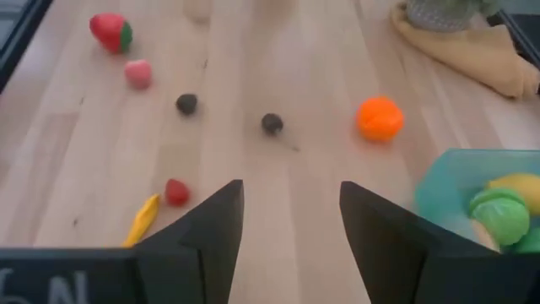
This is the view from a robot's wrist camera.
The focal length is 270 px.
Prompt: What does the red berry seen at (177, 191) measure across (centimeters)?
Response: 2.3 centimeters

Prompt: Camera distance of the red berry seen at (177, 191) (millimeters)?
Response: 260 millimeters

